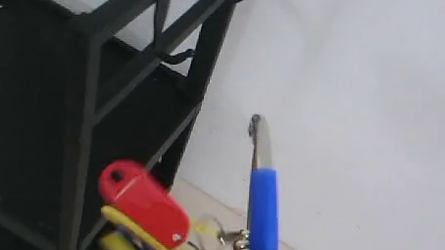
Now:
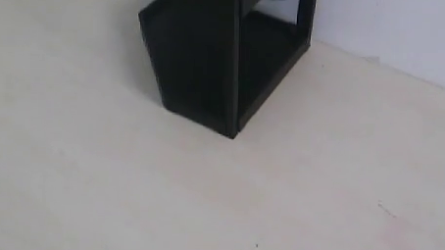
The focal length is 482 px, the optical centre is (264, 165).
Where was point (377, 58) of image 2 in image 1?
[244, 212]
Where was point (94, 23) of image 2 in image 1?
out of view
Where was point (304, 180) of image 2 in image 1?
out of view
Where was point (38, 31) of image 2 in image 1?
out of view
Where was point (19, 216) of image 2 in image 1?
out of view
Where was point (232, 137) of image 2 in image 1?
out of view
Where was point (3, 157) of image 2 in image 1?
out of view
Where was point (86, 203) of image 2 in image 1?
out of view
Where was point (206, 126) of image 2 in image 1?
out of view
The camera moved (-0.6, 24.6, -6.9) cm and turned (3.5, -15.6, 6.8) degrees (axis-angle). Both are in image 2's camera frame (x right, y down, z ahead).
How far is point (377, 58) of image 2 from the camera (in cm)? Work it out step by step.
In image 1: (244, 212)
Lens distortion: small
Corrected for the turn = (244, 212) rotated by (-3.5, 15.6, -6.8) degrees = (385, 238)
Disparity in y = 238 − 58 = 180 px
Pixels from centre = 238 − 165 = 73 px
Depth = (focal length × move down − pixels from centre × move ahead) / disparity = (482 × 24.6 − 73 × (-6.9)) / 180 = (11857.2 − (-503.7)) / 180 = 12360.9 / 180 = 68.7 cm
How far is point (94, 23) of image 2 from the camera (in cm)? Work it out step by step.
In image 1: out of view, so can't triangulate
Depth by eye ≈ 73.2 cm
